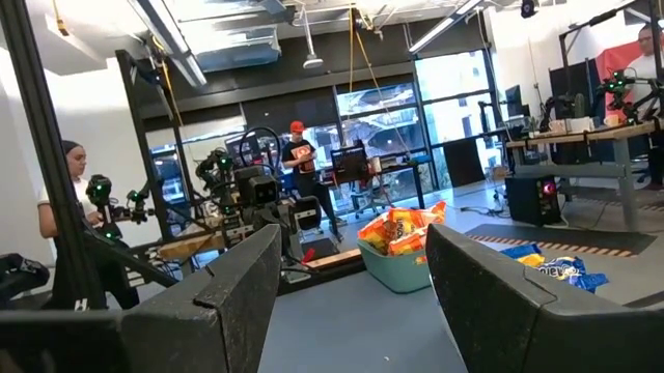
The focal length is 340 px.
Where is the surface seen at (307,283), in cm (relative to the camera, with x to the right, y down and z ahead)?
(-4.8, 21.6, 75.1)

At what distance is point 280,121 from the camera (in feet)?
14.763

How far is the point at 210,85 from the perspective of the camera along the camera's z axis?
14.270 ft

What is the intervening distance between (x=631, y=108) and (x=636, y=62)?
36.2 centimetres

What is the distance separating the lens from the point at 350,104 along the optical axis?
182.41 inches

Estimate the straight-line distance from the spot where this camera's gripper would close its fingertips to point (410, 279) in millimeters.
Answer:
551

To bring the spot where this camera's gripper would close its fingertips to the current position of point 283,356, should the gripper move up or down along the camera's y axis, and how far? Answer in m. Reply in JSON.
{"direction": "down", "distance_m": 0.228}

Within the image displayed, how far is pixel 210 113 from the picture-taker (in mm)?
4373

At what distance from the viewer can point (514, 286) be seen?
0.217 feet

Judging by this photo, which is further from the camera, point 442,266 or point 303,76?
point 303,76

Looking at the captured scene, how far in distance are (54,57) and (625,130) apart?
196.92 inches

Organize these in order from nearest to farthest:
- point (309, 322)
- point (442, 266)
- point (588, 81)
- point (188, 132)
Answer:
point (442, 266) → point (309, 322) → point (588, 81) → point (188, 132)

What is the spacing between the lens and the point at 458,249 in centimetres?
8.6

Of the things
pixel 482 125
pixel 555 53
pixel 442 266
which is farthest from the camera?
pixel 482 125

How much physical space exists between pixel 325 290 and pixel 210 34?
372.0 centimetres

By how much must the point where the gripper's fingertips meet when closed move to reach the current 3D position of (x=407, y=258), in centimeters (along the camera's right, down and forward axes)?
(12.9, 11.2, 50.0)

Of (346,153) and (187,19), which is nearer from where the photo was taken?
(187,19)

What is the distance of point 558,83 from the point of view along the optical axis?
3414 mm

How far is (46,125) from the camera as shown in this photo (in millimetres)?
611

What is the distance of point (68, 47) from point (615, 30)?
4923 mm

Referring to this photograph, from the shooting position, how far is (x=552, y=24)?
373.4cm

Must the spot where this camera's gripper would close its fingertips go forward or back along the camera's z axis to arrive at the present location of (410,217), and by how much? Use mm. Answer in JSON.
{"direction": "forward", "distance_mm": 530}

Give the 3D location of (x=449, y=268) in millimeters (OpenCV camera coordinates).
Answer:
(32, 22, 91)

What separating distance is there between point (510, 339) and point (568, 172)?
3.973 metres

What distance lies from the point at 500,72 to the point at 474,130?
84.3 cm

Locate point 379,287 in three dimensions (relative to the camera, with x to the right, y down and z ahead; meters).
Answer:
(0.097, 0.198, 0.660)

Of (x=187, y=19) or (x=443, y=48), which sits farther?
(x=443, y=48)
